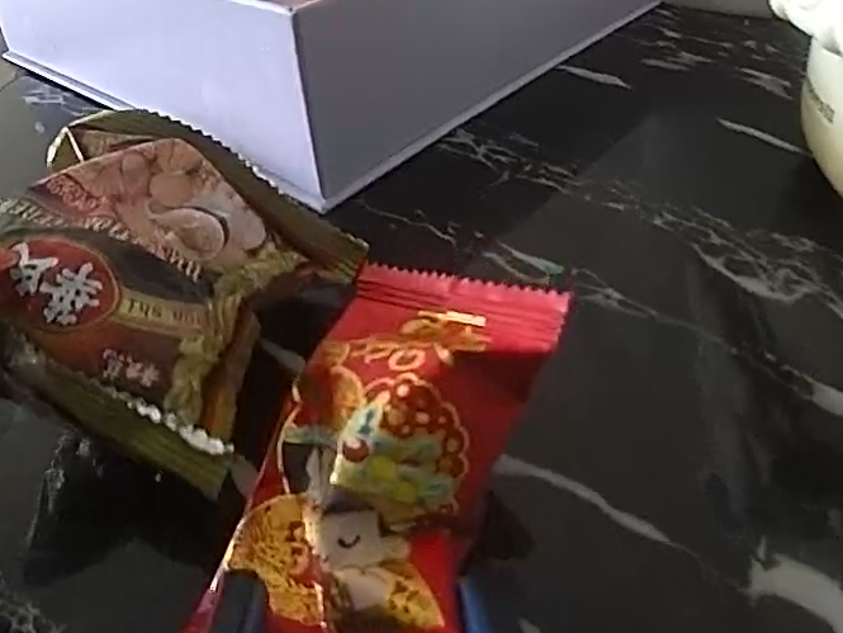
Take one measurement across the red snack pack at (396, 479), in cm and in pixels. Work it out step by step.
Real size ≈ 3.6 cm
Endpoints: (278, 428), (478, 515)
Apparent size = √((478 - 278)² + (515 - 428)²) = 218 px
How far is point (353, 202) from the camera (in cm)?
20.9
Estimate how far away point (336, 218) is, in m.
0.204
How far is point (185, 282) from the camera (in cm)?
14.5
